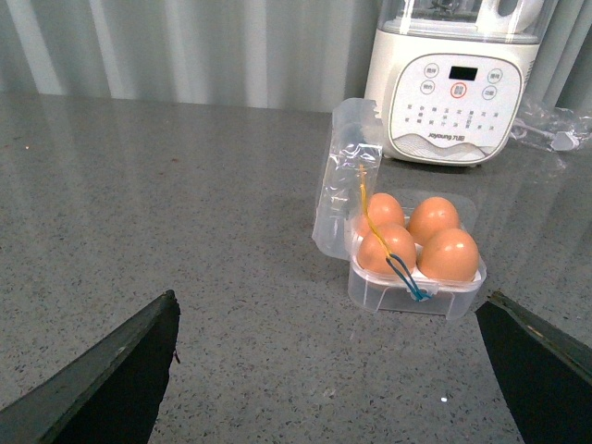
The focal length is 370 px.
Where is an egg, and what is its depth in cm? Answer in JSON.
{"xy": [449, 258], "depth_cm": 26.7}
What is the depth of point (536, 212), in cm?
44.6
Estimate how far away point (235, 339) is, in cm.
25.8
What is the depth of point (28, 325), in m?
0.26
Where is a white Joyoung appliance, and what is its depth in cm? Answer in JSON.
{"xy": [453, 60], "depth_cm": 44.2}
